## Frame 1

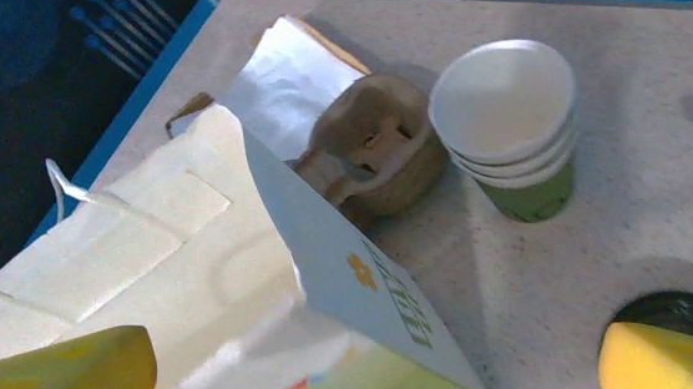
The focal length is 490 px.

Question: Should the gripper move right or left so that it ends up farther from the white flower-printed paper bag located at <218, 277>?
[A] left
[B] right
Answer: B

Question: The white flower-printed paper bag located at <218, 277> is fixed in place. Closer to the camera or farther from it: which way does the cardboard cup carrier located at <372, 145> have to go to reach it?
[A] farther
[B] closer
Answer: B

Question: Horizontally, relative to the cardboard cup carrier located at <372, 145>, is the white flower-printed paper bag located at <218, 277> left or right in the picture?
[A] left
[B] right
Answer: A

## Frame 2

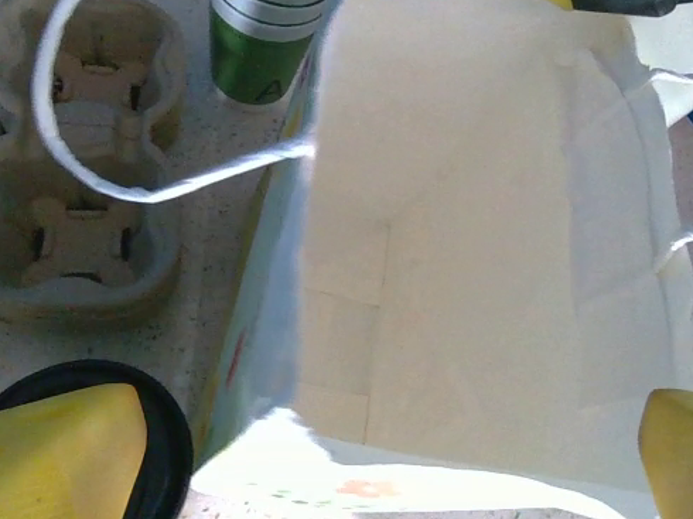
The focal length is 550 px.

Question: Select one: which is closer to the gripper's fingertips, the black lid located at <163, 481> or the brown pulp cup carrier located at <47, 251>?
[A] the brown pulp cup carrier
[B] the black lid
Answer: B

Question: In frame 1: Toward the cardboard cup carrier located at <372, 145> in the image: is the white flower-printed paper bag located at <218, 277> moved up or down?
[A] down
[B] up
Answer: B

